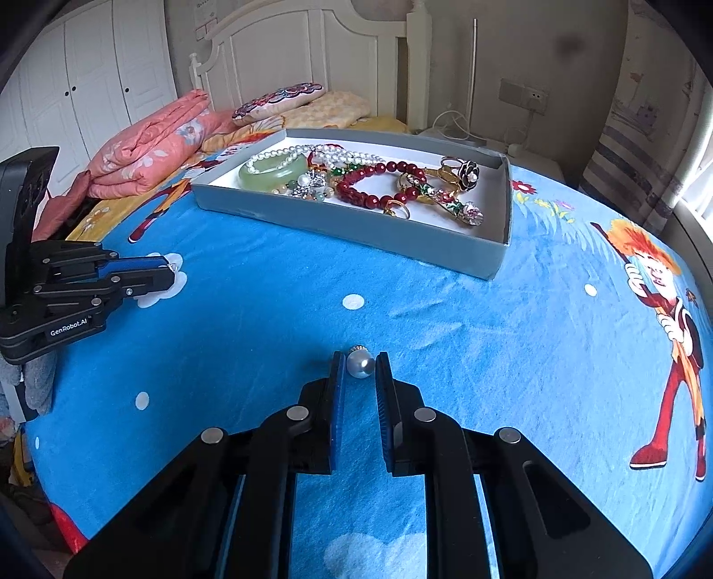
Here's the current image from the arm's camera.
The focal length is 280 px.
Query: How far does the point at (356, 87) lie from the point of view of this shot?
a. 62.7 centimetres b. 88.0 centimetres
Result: b
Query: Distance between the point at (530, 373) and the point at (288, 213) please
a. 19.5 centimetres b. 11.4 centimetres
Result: a
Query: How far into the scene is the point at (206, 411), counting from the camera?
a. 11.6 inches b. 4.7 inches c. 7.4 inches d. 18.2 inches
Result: b
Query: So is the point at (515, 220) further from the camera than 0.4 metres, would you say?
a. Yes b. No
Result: b
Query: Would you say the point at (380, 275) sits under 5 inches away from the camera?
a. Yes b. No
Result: b
